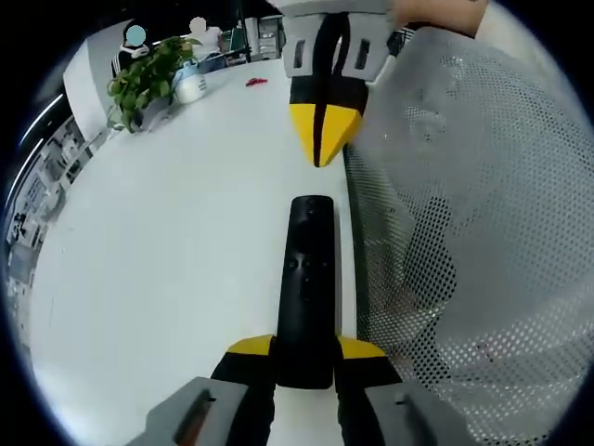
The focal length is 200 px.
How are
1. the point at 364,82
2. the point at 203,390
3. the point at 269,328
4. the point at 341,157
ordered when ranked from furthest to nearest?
the point at 341,157, the point at 269,328, the point at 364,82, the point at 203,390

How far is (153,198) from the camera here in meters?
0.21

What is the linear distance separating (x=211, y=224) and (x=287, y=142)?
15.6cm

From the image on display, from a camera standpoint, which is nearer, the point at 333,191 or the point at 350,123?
the point at 350,123

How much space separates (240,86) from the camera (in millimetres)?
465

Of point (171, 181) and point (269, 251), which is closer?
point (269, 251)

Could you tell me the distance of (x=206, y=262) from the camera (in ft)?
0.53

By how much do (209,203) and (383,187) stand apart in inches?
7.66

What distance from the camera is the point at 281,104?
1.113 ft

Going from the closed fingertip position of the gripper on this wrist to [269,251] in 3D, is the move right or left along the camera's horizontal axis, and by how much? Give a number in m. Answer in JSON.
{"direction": "left", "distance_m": 0.030}

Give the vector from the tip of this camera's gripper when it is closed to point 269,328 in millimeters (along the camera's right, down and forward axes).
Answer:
(-26, 15, 8)

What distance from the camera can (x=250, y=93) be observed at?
1.333 ft

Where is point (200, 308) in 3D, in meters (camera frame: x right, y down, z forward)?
(-0.089, 0.057, 0.139)

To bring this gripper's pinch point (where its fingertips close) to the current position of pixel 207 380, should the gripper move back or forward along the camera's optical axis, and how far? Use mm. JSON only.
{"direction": "back", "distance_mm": 72}

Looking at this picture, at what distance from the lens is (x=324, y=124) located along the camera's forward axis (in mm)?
116

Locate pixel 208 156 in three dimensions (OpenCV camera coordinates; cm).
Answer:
(-14.8, -12.4, 24.5)

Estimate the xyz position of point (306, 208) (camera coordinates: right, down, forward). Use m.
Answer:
(-0.001, -0.025, 0.156)

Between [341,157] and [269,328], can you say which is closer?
[269,328]

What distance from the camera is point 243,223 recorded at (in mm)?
181

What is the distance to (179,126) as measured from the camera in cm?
33.1

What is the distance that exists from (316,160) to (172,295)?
171mm

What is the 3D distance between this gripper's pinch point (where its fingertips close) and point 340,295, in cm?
3.2

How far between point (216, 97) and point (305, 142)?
54.2 cm

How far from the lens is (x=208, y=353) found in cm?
11.9

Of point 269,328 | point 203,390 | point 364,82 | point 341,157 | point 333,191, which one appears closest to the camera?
point 203,390

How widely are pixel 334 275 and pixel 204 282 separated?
11.0cm

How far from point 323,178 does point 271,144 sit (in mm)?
104
